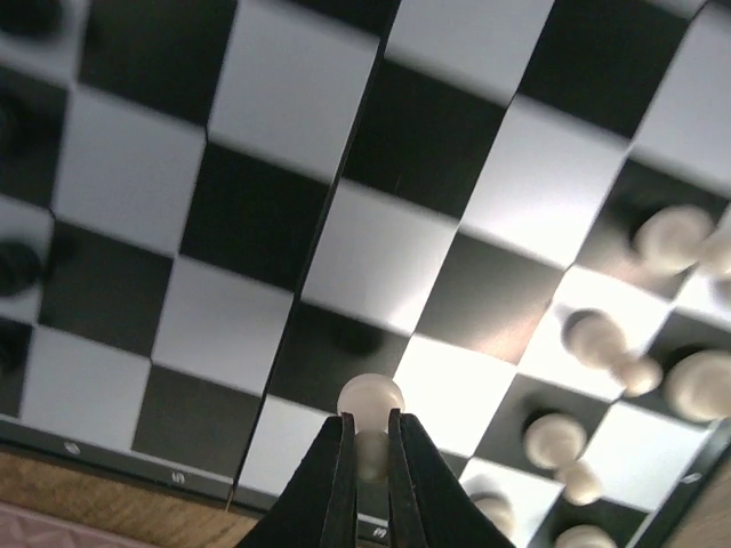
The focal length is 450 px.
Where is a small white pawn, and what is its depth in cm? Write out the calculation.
Position in the image: (554, 442)
Edges: (547, 416), (573, 503)
Apparent size = √((573 − 547)² + (503 − 416)²) = 91 px
Actual size ≈ 2.3 cm
Distance = focal length × actual size ÷ apparent size = 450 × 2.3 ÷ 91 = 11.4 cm
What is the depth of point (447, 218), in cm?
11.2
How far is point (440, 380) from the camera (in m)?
0.12
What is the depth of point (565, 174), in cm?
10.9
